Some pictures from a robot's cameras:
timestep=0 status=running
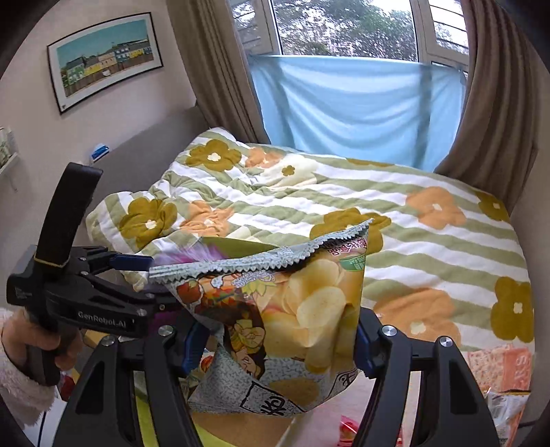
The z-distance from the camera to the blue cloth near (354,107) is one hundred two centimetres.
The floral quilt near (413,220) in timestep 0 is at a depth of sixty-six centimetres.
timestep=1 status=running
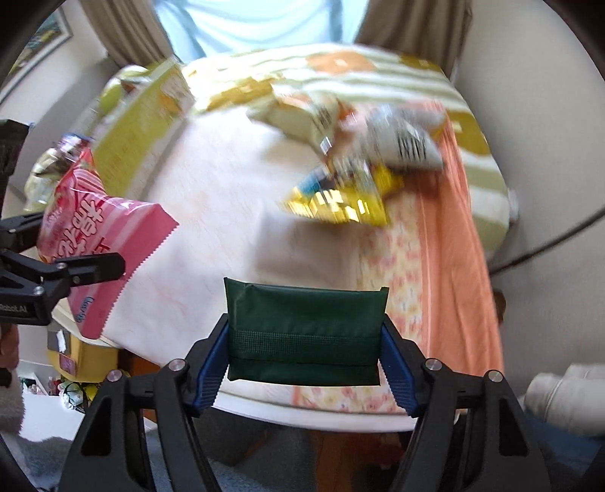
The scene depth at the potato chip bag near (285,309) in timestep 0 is eight centimetres.
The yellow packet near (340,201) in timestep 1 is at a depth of eighteen centimetres.
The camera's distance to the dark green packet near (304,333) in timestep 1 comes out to ten centimetres.
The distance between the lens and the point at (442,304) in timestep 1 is eighteen centimetres.
